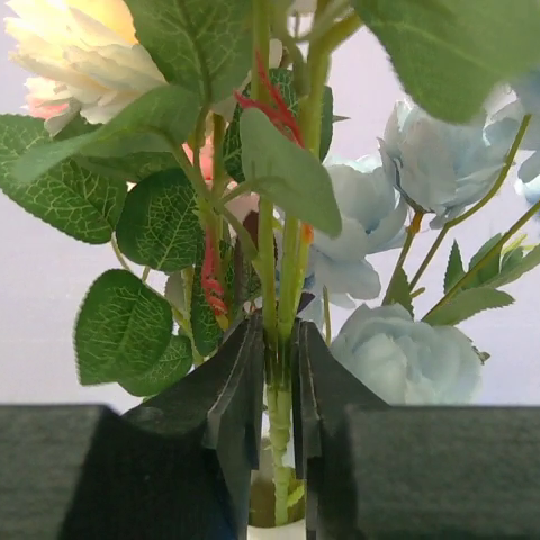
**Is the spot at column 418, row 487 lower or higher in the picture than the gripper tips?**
lower

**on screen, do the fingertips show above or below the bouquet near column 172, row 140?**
below

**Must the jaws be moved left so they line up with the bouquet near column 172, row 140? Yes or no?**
yes

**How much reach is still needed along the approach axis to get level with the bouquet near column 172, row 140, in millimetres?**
18 millimetres

